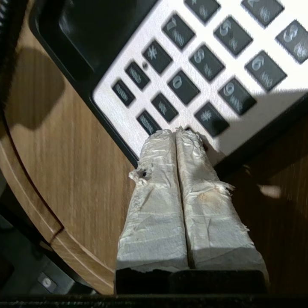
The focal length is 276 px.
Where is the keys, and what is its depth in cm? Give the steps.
Pixel: (183, 85)
Opposite edges: (174, 77), (193, 98)
Size in the image = sqrt((193 - 174)^2 + (98 - 77)^2) = 28 px
Physical size: about 1.4 cm
Depth = focal length * physical size / size in the image = 276 * 1.4 / 28 = 13.8 cm
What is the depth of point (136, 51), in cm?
14.0
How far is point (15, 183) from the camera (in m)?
0.231
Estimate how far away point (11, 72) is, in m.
0.229
